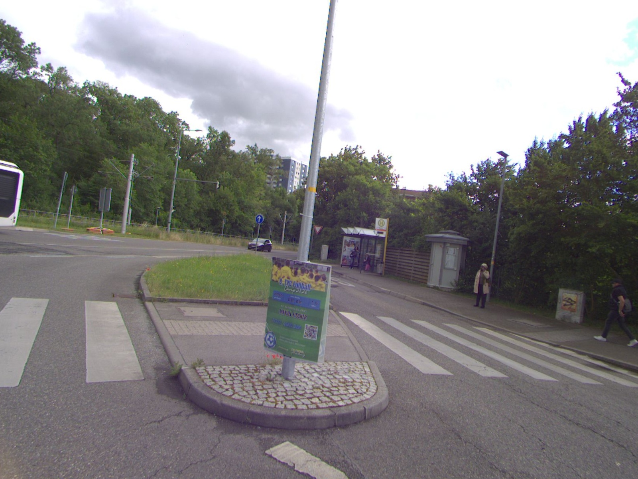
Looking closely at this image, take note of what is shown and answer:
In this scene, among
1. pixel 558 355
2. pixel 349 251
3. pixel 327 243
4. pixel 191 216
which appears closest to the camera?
pixel 558 355

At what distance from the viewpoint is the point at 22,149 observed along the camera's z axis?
153ft

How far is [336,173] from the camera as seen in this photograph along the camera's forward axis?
42374mm

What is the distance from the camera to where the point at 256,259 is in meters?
22.3

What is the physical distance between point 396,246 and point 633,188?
1320 cm

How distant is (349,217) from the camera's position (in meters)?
34.6

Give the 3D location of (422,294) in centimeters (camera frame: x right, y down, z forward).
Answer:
(427, 217, 1587)

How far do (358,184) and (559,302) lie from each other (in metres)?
18.9

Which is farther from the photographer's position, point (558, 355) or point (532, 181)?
point (532, 181)

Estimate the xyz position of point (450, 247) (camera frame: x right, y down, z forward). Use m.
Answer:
(6.19, 0.35, 18.16)

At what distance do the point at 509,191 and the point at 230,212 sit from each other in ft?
221

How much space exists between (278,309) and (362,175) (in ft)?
91.2

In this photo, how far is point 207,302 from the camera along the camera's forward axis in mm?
8255

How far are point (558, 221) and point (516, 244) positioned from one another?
86.1 inches

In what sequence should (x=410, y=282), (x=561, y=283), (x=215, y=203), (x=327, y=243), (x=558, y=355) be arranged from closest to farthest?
(x=558, y=355) → (x=561, y=283) → (x=410, y=282) → (x=327, y=243) → (x=215, y=203)

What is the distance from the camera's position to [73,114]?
58.3 meters

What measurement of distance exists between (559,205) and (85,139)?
65997 millimetres

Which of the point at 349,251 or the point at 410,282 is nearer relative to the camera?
the point at 410,282

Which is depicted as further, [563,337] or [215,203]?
[215,203]

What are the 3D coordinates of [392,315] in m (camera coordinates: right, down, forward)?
(2.05, 2.01, 10.73)

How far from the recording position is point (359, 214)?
3243 centimetres

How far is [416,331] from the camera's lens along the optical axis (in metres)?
8.74

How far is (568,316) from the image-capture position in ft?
44.2
